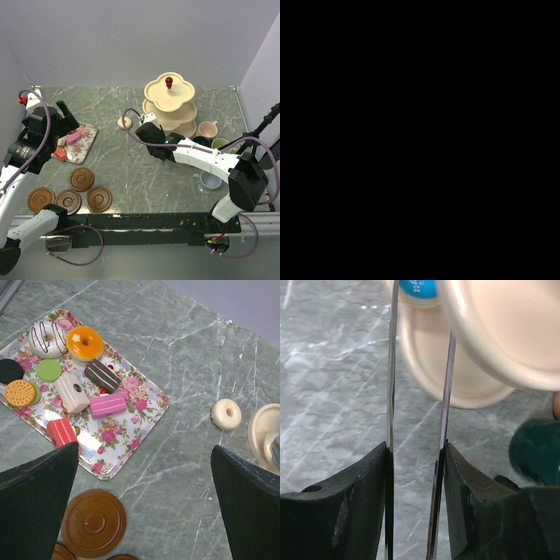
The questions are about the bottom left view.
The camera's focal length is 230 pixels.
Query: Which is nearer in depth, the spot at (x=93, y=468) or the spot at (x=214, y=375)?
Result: When the spot at (x=93, y=468) and the spot at (x=214, y=375) are compared by distance to the camera, the closer is the spot at (x=93, y=468).
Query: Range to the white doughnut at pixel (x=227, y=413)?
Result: The white doughnut at pixel (x=227, y=413) is at a depth of 492mm.
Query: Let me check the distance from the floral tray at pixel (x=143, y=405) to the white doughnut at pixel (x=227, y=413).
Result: The distance separating the floral tray at pixel (x=143, y=405) and the white doughnut at pixel (x=227, y=413) is roughly 187mm.
